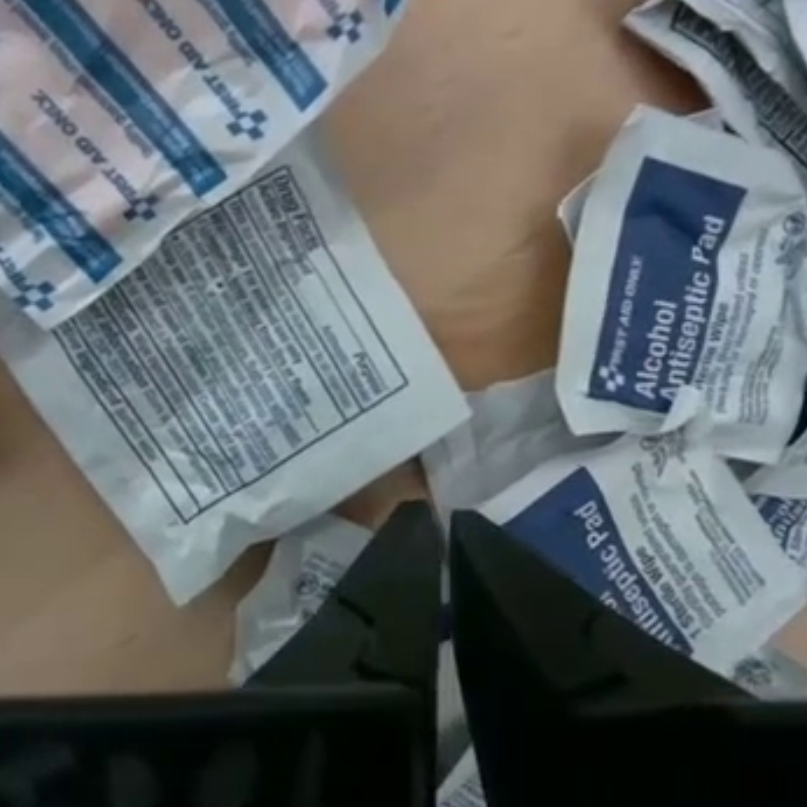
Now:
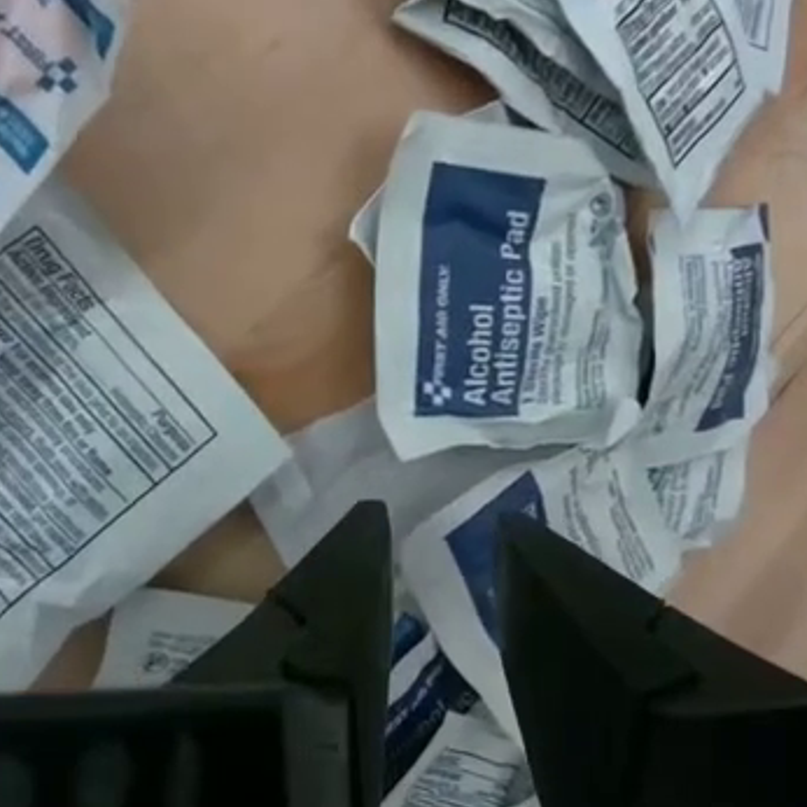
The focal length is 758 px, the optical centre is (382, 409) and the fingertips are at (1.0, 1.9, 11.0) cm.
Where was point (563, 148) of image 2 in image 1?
[769, 161]
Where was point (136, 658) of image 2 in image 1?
[289, 581]
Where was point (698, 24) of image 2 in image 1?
out of view
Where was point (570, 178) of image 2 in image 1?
[770, 192]
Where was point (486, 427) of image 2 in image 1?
[646, 421]
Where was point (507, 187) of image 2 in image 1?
[709, 191]
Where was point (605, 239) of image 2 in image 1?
[792, 258]
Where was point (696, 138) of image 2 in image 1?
out of view
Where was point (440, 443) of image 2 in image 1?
[607, 426]
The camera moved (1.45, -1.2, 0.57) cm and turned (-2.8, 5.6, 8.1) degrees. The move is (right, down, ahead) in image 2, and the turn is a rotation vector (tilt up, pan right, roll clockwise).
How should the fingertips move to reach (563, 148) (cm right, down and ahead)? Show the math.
Same point in image 1: (769, 161)
Lens distortion: small
Corrected for the turn = (769, 161) rotated by (2.8, -5.6, -8.1) degrees = (646, 85)
Shift in x = 646 − 563 = 83 px
Pixels from centre = 646 − 382 = 264 px
Depth = (focal length × move right − pixels from centre × move ahead) / shift = (758 × 1.45 − 264 × 0.57) / 83 = (1099.1 − 150.48) / 83 = 948.62 / 83 = 11.4 cm
Right of the camera = (x − centre x) × depth / focal length = (563 − 382) × 11.4 / 758 = 2.7 cm
Down from the camera = (y − centre y) × depth / focal length = (148 − 409) × 11.4 / 758 = -3.9 cm
From the fingertips = (right, down, depth) − fingertips = (2.7, -3.9, 11.4) − (1.0, 1.9, 11.0) = (1.7, -5.8, 0.4) cm
Between the fingers? no
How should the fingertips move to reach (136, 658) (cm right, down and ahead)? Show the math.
Same point in image 1: (289, 581)
Lens distortion: small
Corrected for the turn = (289, 581) rotated by (2.8, -5.6, -8.1) degrees = (237, 561)
Shift in x = 237 − 136 = 101 px
Pixels from centre = 237 − 382 = -145 px
Depth = (focal length × move right − pixels from centre × move ahead) / shift = (758 × 1.45 − (-145) × 0.57) / 101 = (1099.1 − (-82.65)) / 101 = 1181.75 / 101 = 11.7 cm
Right of the camera = (x − centre x) × depth / focal length = (136 − 382) × 11.7 / 758 = -3.8 cm
Down from the camera = (y − centre y) × depth / focal length = (658 − 409) × 11.7 / 758 = 3.8 cm
From the fingertips = (right, down, depth) − fingertips = (-3.8, 3.8, 11.7) − (1.0, 1.9, 11.0) = (-4.8, 1.9, 0.7) cm
Between the fingers? no
